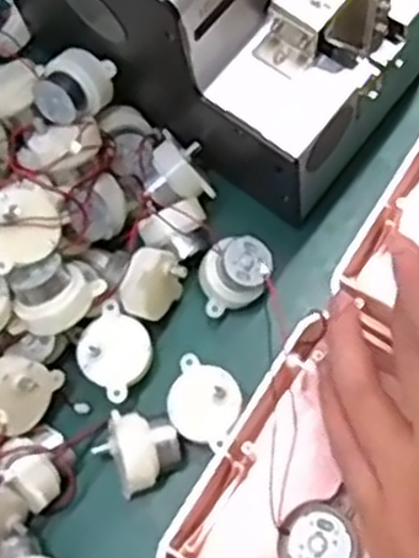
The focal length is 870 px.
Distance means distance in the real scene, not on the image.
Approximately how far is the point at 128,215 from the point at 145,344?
0.208 ft

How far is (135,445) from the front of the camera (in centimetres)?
38.8

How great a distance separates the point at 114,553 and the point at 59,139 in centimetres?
18.6

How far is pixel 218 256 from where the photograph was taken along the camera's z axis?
1.331 ft

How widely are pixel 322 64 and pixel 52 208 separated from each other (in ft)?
0.44

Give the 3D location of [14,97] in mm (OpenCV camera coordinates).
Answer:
(-93, -87, 418)

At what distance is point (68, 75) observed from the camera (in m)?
0.41

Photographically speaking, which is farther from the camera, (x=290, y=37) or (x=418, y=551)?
(x=290, y=37)

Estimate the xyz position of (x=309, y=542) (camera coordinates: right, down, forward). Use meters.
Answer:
(0.040, 0.103, 0.359)

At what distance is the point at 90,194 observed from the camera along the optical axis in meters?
0.41

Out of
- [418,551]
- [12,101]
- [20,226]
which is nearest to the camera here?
[418,551]

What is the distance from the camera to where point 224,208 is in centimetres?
44.5

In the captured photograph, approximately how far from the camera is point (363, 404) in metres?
0.34

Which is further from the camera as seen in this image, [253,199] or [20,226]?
[253,199]

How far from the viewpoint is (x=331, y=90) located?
0.37 m

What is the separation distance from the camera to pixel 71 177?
16.29 inches

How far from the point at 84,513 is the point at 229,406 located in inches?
3.14

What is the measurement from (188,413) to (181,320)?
52 millimetres

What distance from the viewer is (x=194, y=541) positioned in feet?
1.25

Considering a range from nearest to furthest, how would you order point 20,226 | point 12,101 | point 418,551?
point 418,551
point 20,226
point 12,101

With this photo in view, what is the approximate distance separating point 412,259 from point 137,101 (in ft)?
0.59

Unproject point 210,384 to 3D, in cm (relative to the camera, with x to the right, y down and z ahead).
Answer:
(0.1, 4.5, 39.5)

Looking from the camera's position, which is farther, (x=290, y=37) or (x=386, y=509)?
(x=290, y=37)
